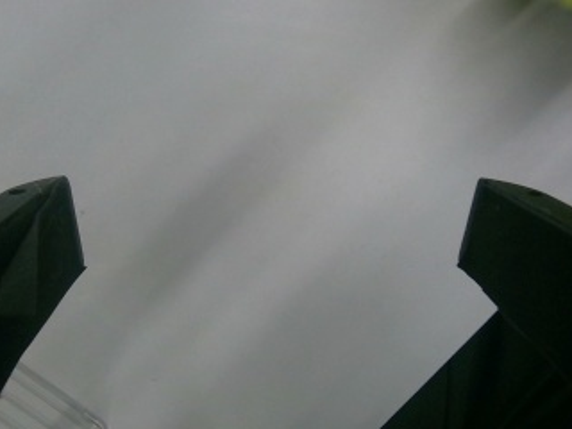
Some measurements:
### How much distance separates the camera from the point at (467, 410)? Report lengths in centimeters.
22.7

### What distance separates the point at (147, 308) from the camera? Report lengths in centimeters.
18.4

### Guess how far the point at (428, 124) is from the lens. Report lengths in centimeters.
20.1

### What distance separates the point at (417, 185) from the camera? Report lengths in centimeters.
20.4

